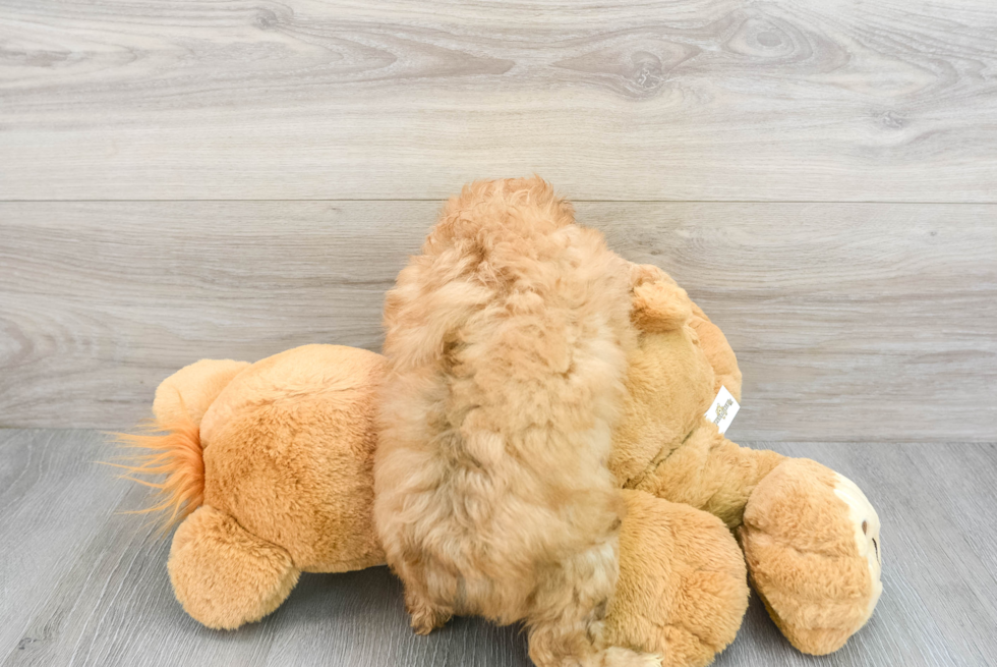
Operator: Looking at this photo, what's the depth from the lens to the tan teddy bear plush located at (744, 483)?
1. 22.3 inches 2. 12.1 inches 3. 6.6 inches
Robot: 1
